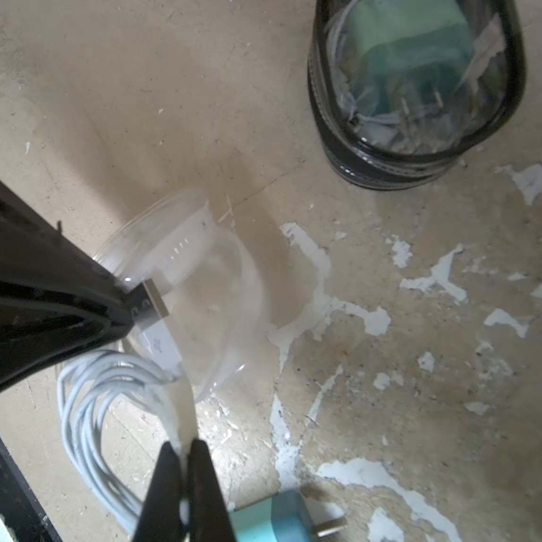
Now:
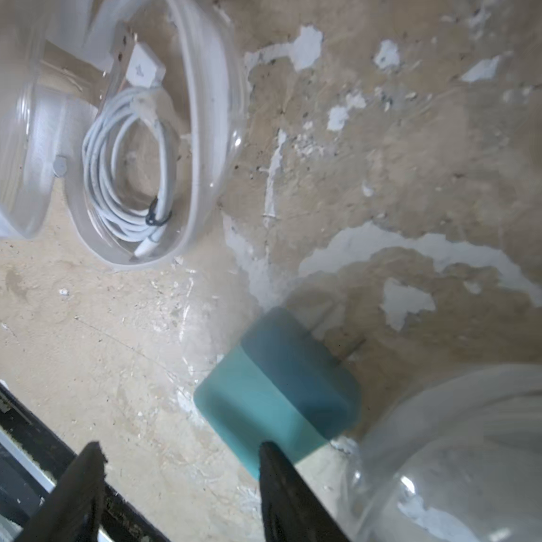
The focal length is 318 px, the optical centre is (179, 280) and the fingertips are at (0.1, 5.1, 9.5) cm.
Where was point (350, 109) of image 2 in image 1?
[392, 381]
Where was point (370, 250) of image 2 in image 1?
[374, 482]
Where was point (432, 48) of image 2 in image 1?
[454, 376]
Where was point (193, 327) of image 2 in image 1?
[217, 469]
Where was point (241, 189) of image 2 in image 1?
[297, 387]
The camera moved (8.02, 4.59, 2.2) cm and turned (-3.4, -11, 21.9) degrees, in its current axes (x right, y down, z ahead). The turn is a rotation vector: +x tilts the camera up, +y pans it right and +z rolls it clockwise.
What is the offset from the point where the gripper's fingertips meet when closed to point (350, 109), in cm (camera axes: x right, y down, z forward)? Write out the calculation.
Same point in image 1: (392, 381)
Lens distortion: small
Corrected for the turn = (392, 381) rotated by (3.4, 11, -21.9) degrees = (515, 264)
Shift in x = 515 - 350 = 165 px
Pixels from centre = 515 - 179 = 336 px
Depth = (focal length * move right - pixels from centre * move ahead) / shift = (318 * 8.02 - 336 * 2.2) / 165 = (2550.36 - 739.2) / 165 = 1811.16 / 165 = 11.0 cm
Right of the camera ≈ 5.9 cm
Down from the camera ≈ -5.5 cm
From the fingertips = (right, down, depth) - fingertips = (5.9, -5.5, 11.0) - (0.1, 5.1, 9.5) = (5.8, -10.6, 1.5) cm
Would the fingertips close on that exact spot? no
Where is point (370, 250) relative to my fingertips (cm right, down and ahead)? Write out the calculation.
Same point in image 1: (374, 482)
Lens distortion: small
Corrected for the turn = (374, 482) rotated by (3.4, 11, -21.9) degrees = (533, 379)
Shift in x = 533 - 370 = 163 px
Pixels from centre = 533 - 179 = 354 px
Depth = (focal length * move right - pixels from centre * move ahead) / shift = (318 * 8.02 - 354 * 2.2) / 163 = (2550.36 - 778.8) / 163 = 1771.56 / 163 = 10.9 cm
Right of the camera = (x - centre x) * depth / focal length = (370 - 179) * 10.9 / 318 = 6.5 cm
Down from the camera = (y - centre y) * depth / focal length = (250 - 280) * 10.9 / 318 = -1.0 cm
From the fingertips = (right, down, depth) - fingertips = (6.5, -1.0, 10.9) - (0.1, 5.1, 9.5) = (6.4, -6.1, 1.4) cm
Would the fingertips close on that exact spot? no
